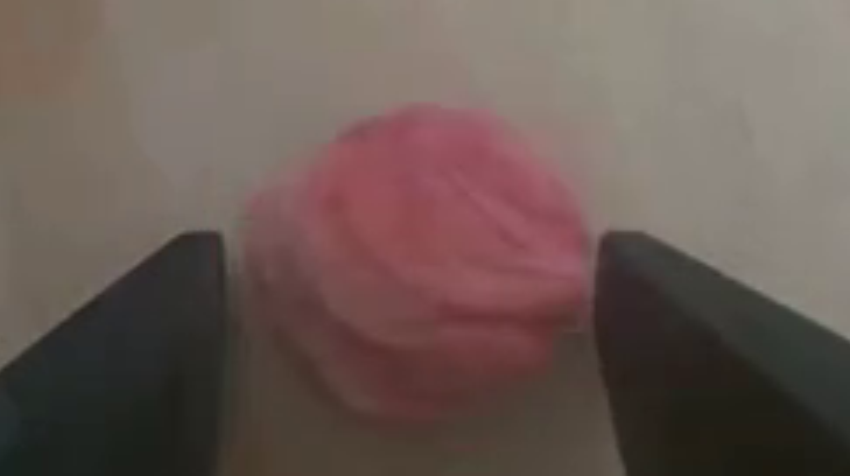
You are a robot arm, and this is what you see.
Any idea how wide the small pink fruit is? 3.1 centimeters
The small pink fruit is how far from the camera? 10.8 centimeters
